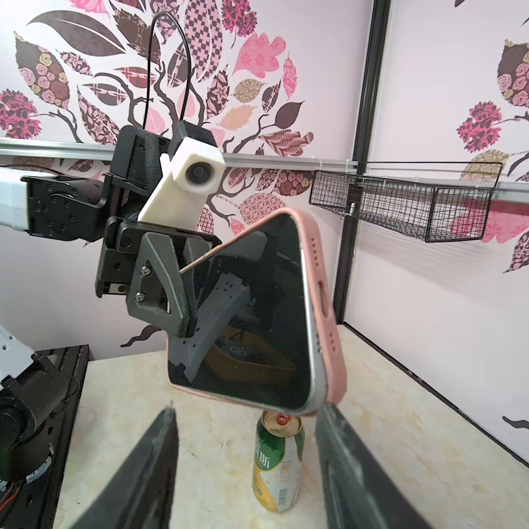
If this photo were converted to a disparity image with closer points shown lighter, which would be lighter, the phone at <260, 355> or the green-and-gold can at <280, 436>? the phone
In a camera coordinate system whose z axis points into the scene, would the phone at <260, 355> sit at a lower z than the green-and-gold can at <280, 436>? yes
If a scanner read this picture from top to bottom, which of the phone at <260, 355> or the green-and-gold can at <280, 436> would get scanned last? the green-and-gold can
